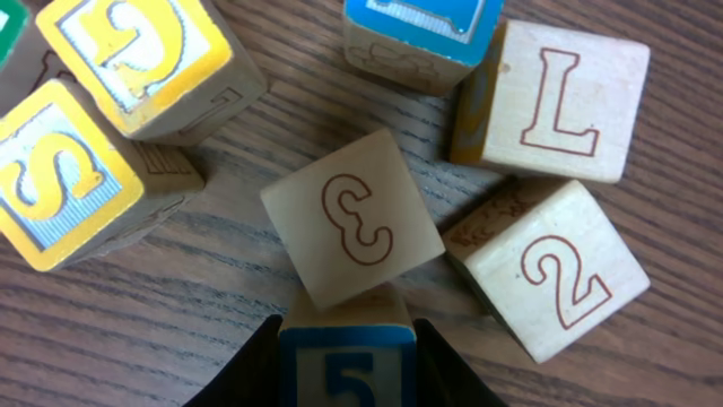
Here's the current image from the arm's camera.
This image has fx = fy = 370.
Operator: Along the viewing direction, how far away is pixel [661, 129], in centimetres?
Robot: ~10.6 centimetres
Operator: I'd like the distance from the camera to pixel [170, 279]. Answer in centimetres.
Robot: ~10.9 centimetres
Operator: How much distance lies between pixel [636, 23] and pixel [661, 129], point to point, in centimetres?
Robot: ~3.1 centimetres
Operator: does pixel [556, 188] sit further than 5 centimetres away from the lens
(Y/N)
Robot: Y
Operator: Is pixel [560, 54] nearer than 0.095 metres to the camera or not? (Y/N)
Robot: Y
